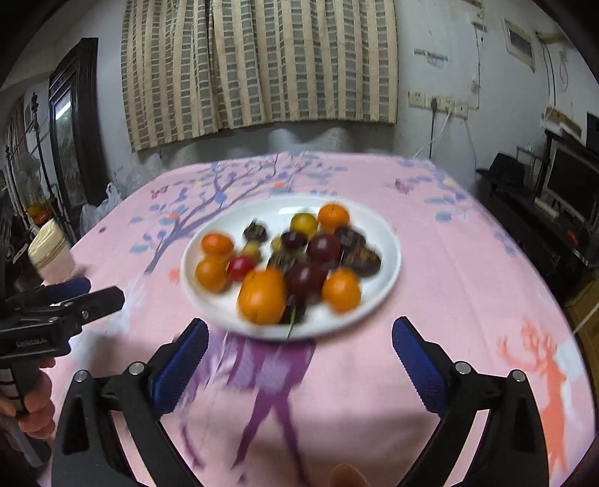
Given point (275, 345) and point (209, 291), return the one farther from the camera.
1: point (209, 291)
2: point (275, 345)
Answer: 1
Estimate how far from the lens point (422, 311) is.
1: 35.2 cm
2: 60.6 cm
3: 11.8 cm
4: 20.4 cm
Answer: 4
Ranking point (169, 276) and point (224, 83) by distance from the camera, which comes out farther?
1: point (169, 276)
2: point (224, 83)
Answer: 2
